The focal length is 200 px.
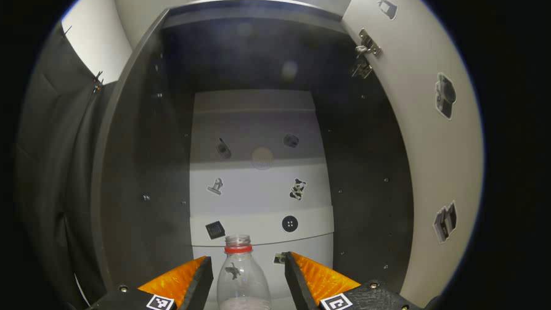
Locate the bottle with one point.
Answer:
(244, 299)

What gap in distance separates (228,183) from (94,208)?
37.2 cm

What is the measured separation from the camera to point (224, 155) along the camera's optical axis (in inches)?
20.18

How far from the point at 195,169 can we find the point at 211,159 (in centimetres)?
5.3

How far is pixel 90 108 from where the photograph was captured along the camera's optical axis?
2.070 ft

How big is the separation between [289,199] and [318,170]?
13.0 cm

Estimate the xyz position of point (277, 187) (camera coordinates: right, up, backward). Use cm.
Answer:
(0.7, -10.0, -52.2)

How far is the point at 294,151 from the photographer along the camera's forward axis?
56.9cm

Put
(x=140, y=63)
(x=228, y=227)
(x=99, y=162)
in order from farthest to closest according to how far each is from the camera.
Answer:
(x=228, y=227)
(x=140, y=63)
(x=99, y=162)

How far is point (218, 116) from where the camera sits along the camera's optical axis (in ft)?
1.783

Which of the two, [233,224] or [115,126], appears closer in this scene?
[115,126]

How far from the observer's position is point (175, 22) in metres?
0.258

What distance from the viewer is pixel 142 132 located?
239 mm

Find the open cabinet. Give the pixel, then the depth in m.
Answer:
(132,182), 0.201 m

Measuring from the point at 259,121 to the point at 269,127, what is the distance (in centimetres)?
3.9

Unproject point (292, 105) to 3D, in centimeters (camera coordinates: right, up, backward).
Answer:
(5.8, 18.1, -60.8)

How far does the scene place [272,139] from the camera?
1.849ft

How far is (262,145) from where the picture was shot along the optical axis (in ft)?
1.805

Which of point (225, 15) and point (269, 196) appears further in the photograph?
point (269, 196)
